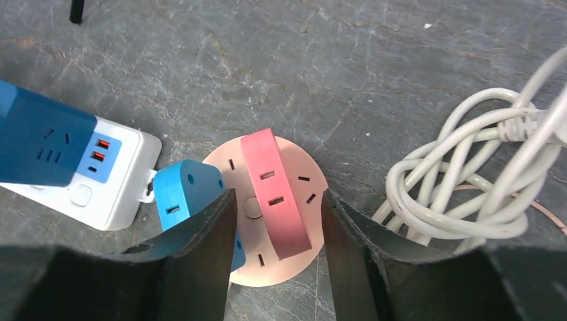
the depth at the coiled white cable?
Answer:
approximately 19.5 centimeters
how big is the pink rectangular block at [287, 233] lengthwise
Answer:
approximately 6.0 centimeters
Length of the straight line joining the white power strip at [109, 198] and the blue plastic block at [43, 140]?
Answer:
approximately 5.6 centimeters
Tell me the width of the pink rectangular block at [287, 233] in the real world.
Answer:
approximately 1.6 centimeters
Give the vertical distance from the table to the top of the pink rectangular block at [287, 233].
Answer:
approximately 8.7 centimeters
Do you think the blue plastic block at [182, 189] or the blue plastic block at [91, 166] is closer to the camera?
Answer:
the blue plastic block at [182, 189]
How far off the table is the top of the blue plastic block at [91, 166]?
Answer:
approximately 3.1 centimeters
